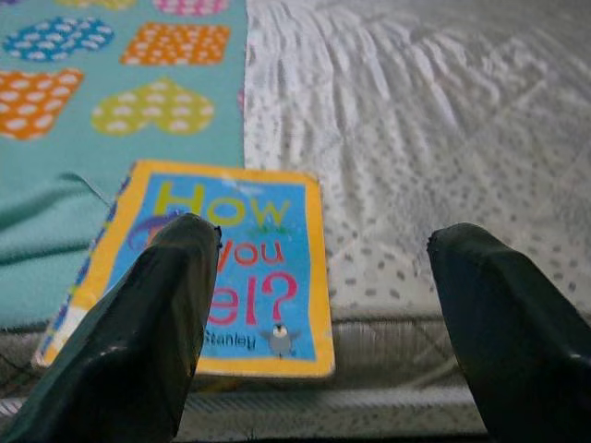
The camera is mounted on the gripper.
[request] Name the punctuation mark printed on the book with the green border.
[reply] The book's border is yellow-orange, not green, and the mark printed on it is a question mark.
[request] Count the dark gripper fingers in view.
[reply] Two
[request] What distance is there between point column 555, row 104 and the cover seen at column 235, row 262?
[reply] 19.2in
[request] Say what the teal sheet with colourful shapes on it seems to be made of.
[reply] Fabric
